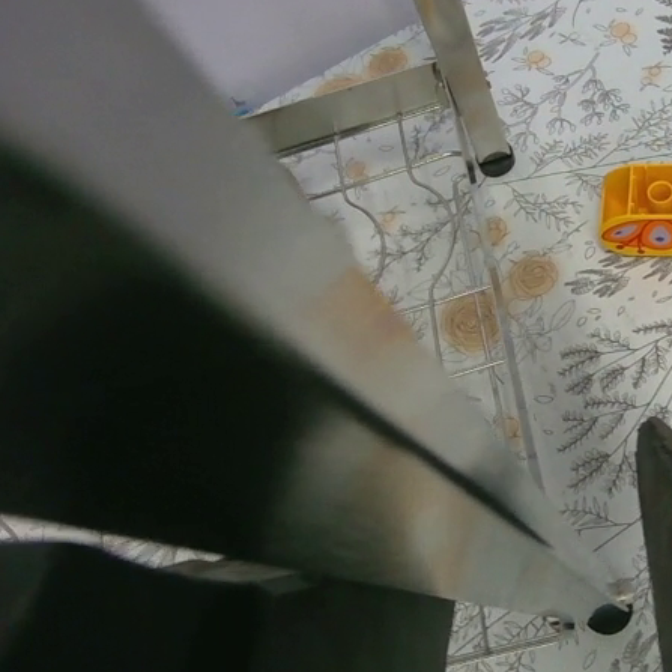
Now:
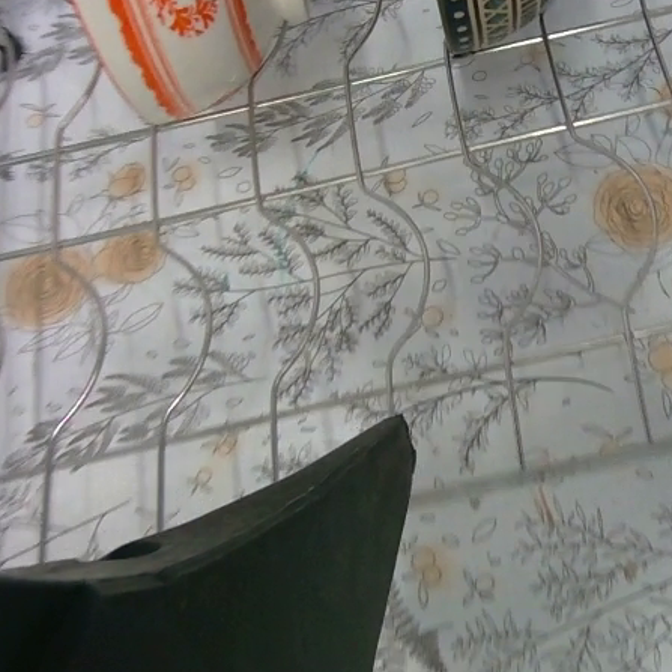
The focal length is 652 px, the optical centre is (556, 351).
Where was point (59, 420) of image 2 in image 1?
hidden
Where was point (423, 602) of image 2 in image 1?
hidden
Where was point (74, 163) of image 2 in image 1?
hidden
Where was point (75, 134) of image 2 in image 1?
hidden
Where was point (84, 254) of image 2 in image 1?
hidden
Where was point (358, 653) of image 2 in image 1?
on the gripper
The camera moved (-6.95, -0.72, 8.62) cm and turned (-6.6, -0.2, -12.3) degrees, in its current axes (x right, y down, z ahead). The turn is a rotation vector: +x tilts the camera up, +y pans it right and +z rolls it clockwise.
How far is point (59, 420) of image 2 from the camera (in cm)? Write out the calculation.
In image 1: hidden, so can't triangulate
Depth by eye: about 26.4 cm
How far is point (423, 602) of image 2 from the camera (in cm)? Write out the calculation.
In image 1: hidden, so can't triangulate
Depth by eye: about 23.1 cm
